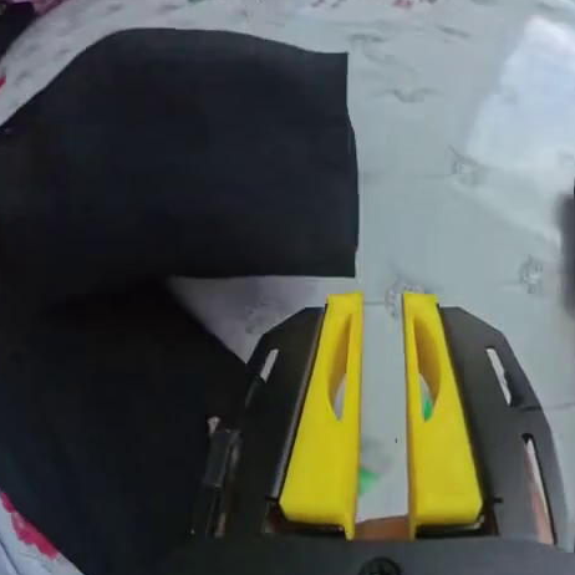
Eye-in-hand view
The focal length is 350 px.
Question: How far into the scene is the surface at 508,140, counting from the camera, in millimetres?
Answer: 273 mm

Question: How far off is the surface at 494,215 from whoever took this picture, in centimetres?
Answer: 25.3 cm

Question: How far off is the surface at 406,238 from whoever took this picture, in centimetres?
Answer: 26.4 cm

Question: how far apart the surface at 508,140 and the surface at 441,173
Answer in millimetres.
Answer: 87 mm

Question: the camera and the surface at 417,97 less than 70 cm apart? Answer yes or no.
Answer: yes

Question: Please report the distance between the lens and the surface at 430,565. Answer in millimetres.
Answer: 39 mm

